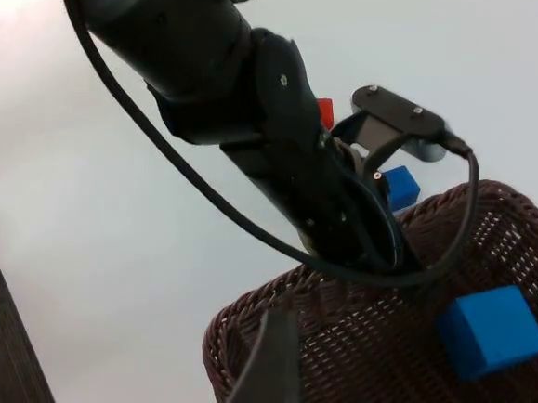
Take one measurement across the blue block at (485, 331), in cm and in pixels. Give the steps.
Actual size ≈ 7.2 cm
Endpoints: (445, 347), (532, 314)
Size in the image = sqrt((532 - 445)^2 + (347 - 314)^2) = 93 px
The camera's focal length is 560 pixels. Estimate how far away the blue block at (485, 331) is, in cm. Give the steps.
Depth = focal length * actual size / size in the image = 560 * 7.2 / 93 = 43.4 cm
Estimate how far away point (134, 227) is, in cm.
53.9
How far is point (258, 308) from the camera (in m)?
0.425
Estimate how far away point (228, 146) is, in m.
0.323
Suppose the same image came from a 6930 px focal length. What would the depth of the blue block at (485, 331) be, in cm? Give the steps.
Depth = focal length * actual size / size in the image = 6930 * 7.2 / 93 = 536.5 cm
